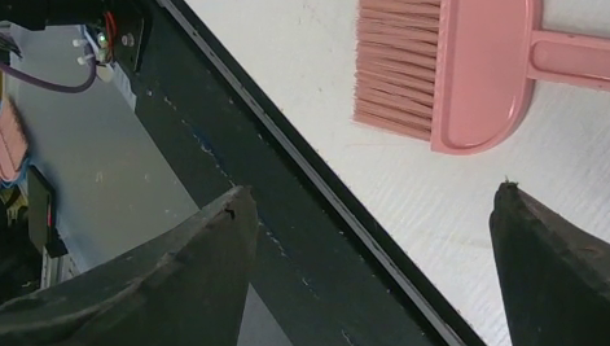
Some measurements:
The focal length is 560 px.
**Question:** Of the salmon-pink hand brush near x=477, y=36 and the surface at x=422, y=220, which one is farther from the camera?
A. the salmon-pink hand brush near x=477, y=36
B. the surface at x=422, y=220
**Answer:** B

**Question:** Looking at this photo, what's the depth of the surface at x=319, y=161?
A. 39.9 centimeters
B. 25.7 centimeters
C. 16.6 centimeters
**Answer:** A

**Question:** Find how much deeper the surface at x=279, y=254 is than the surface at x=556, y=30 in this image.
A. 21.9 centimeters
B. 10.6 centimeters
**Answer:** A

